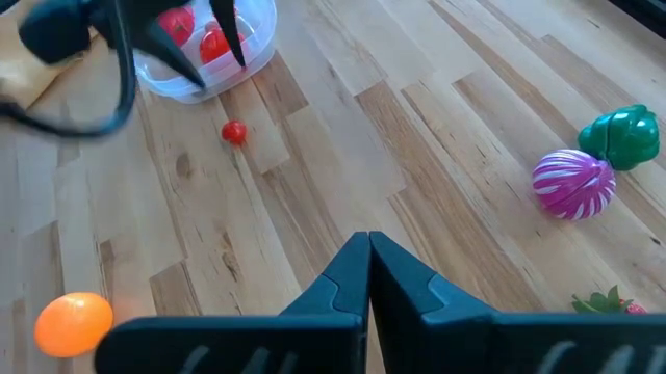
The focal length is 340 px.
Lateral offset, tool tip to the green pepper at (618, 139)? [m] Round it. 0.20 m to the right
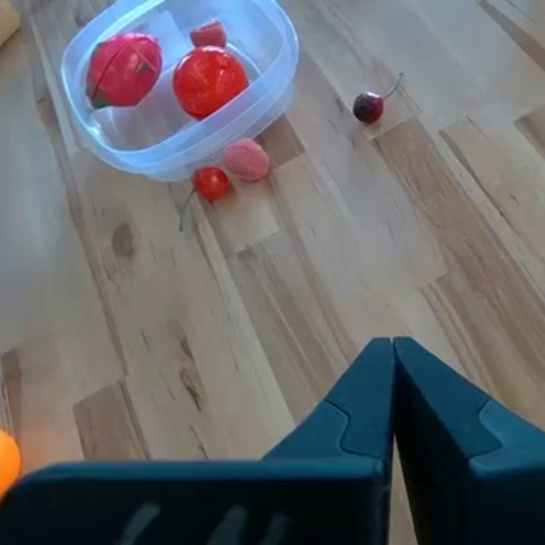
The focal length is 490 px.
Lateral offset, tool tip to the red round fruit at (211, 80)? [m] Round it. 0.11 m to the left
